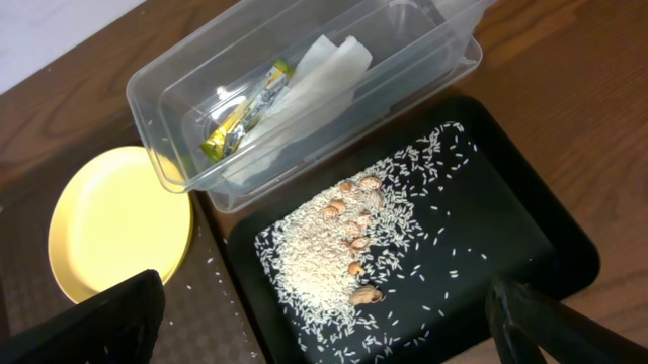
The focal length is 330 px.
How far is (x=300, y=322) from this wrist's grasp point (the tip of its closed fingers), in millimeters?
249

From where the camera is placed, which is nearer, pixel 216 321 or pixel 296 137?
pixel 296 137

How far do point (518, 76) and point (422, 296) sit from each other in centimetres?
23.8

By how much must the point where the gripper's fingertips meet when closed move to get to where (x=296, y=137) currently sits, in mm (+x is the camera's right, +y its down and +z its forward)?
(-22, -75, 205)

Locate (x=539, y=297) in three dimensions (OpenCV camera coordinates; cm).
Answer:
(5.1, 2.7, 7.6)

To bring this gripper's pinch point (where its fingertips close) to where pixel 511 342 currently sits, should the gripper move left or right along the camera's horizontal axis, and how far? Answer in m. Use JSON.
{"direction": "right", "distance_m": 0.049}

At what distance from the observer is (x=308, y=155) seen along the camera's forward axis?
0.343 metres

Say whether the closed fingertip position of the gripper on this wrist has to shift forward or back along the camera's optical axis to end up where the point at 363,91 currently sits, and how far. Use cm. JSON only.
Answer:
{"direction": "forward", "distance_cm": 18.2}

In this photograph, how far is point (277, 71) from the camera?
36.3 cm

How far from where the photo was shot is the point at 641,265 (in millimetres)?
270

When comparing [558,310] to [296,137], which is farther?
[296,137]

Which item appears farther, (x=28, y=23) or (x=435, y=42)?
(x=28, y=23)

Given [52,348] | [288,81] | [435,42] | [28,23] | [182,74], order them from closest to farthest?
[52,348], [435,42], [182,74], [288,81], [28,23]

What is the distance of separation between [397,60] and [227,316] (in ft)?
0.956

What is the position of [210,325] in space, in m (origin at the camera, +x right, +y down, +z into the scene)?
(-0.114, 0.149, 0.337)

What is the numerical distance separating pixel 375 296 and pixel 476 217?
0.120m

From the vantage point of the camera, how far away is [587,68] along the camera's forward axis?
31.4cm

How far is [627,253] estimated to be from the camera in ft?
0.898

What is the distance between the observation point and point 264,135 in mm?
268

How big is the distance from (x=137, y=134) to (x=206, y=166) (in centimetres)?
13.1

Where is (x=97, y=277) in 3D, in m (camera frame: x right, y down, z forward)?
(-0.257, 0.112, 0.374)

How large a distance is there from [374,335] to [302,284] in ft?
0.269

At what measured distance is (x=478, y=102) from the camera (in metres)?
0.318

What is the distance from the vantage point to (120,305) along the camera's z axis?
0.076 meters

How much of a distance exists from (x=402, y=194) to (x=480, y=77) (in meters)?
0.146

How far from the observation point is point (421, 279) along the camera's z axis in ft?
0.996

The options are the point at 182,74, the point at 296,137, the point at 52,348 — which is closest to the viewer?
the point at 52,348
